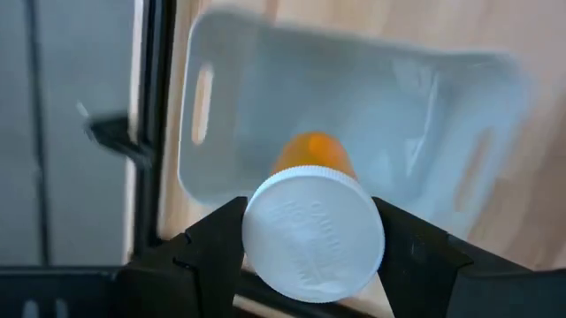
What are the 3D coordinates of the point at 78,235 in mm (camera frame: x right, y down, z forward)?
(-1176, 422, 1612)

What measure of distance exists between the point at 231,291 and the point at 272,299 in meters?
0.244

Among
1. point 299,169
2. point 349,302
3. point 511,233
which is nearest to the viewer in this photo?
point 299,169

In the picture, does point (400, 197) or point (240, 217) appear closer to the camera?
point (240, 217)

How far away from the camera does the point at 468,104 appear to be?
0.222 m

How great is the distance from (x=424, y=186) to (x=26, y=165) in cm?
205.1

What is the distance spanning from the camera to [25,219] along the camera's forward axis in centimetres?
169.6

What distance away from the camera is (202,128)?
285 millimetres

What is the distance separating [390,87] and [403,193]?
3.62 inches

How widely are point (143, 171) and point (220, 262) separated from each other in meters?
0.267

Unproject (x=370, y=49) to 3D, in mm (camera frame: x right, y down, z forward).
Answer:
(69, -91, 230)

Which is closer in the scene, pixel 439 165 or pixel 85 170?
pixel 439 165

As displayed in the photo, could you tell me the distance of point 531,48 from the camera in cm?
20.3

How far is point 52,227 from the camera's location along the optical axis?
1.651 metres

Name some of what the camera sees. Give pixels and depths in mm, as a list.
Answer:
- white cap (311, 234): 89 mm

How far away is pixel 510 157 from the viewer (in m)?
0.224

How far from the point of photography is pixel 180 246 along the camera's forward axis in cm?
6.7

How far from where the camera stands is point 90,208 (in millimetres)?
1532
